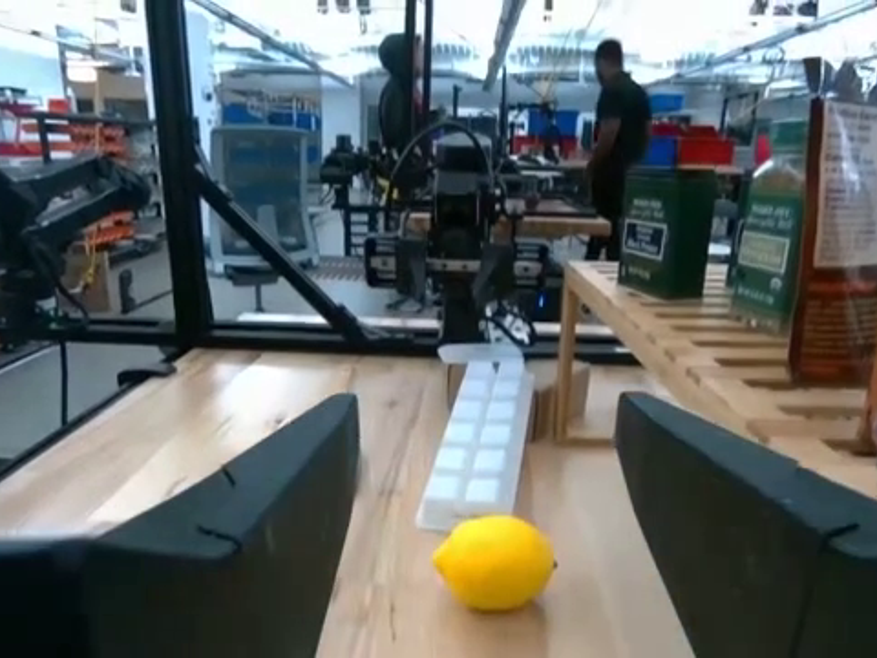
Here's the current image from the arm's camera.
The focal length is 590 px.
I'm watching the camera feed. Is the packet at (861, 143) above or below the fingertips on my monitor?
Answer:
In the photo, the packet at (861, 143) is above the fingertips.
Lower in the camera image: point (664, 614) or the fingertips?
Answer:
Point (664, 614) is lower in the camera image.
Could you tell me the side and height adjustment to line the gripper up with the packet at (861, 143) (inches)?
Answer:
Lining the jaws up with the packet at (861, 143) requires a translation of 5.8 in to the right and 1.7 in up.
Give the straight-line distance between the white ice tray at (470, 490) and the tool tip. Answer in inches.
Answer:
The white ice tray at (470, 490) is located 12.6 in from the end effector's fingertips.
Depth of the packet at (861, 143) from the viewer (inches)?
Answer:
Measured from the camera, the packet at (861, 143) is 8.6 in away.
